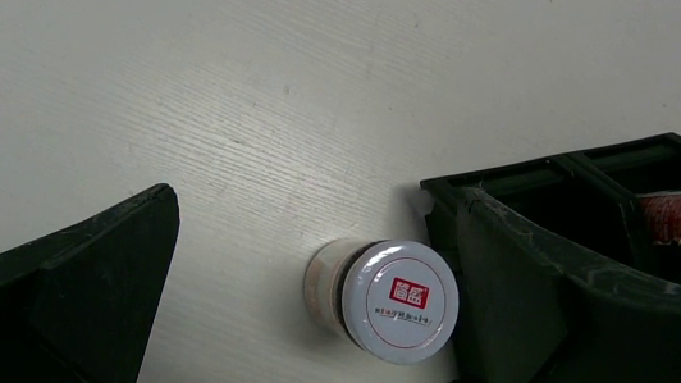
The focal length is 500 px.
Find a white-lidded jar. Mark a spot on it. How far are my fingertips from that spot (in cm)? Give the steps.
Where the fingertips would meet: pixel (315, 195), depth ≈ 14.9 cm
White-lidded jar: pixel (387, 295), depth ≈ 25.0 cm
Forward = object depth − fingertip depth = 25.0 − 14.9 = 10.1 cm
Right of the fingertips ≈ 3.2 cm
Down from the fingertips ≈ 6.1 cm
Total distance = √(forward² + right² + down²) = √(10.1² + 3.2² + 6.1²) = 12.2 cm
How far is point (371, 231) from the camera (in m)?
0.354
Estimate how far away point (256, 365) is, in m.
0.314
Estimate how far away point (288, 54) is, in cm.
35.9
